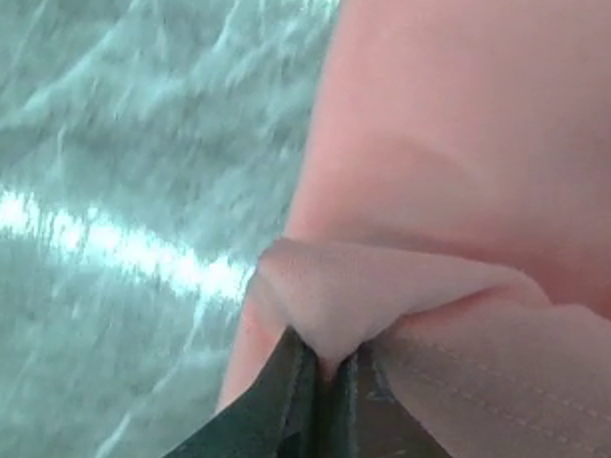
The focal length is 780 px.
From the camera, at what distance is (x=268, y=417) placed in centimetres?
9.9

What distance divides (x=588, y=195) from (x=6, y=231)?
0.135 metres

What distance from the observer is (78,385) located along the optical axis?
201 mm

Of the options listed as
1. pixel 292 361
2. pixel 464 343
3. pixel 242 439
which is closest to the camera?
pixel 242 439

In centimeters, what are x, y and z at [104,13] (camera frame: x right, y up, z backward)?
(-4.4, 4.7, -17.7)

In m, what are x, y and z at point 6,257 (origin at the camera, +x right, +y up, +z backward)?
(-0.072, -0.007, -0.194)

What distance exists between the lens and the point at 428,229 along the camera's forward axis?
0.165 meters

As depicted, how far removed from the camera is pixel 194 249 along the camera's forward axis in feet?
0.617

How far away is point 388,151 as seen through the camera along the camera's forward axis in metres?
0.165

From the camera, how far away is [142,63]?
0.179 metres

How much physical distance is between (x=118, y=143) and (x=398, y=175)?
0.215 ft

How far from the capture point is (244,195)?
18.3cm

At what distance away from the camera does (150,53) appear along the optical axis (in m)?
0.178

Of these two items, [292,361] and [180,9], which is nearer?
[292,361]

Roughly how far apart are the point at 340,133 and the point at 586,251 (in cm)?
5.8

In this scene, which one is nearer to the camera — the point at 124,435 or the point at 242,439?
the point at 242,439

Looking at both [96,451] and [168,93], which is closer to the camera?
[168,93]

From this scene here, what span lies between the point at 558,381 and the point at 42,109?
128mm

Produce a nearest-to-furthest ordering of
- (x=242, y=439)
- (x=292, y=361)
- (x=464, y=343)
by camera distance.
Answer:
(x=242, y=439) < (x=292, y=361) < (x=464, y=343)

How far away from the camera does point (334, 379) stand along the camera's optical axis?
115 millimetres

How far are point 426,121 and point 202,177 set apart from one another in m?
0.054

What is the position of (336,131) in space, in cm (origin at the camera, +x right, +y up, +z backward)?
(0.7, 2.1, -16.8)

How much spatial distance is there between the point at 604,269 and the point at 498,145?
35mm
